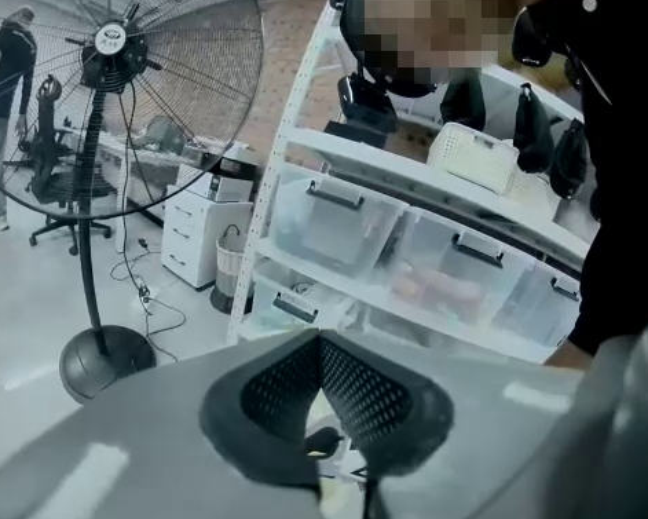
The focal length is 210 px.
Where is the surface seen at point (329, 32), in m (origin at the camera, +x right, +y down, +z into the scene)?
(0.027, -0.791, 0.470)

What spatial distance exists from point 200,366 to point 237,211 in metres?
1.309

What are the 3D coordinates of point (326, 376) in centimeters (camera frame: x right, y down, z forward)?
(0.2, 6.3, 10.6)

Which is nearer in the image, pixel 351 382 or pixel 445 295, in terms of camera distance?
pixel 351 382

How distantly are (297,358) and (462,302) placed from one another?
2.268 feet

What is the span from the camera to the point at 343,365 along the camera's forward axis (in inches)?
3.68

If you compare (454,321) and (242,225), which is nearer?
(454,321)

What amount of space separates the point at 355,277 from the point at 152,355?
904 mm

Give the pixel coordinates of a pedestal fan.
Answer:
(102, 79)

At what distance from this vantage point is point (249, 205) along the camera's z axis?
4.349 ft

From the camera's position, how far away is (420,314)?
641 mm

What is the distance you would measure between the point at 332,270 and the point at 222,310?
79.3 centimetres

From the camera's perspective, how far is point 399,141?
1057mm

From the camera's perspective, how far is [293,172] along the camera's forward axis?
592 mm

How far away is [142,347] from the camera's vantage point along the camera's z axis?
70.1 centimetres

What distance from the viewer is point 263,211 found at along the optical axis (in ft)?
2.355

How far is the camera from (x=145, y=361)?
0.662m

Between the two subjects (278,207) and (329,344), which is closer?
(329,344)
